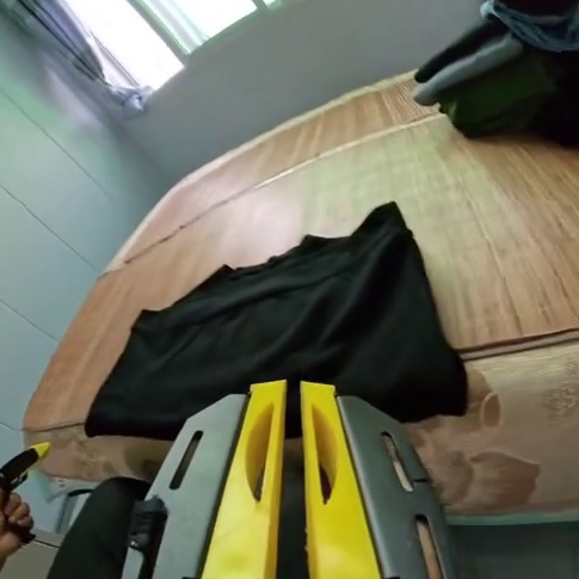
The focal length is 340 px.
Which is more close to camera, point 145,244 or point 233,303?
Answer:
Point 233,303.
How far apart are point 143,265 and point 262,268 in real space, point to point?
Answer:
Approximately 797 millimetres.
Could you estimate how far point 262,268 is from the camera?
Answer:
Approximately 693 millimetres.
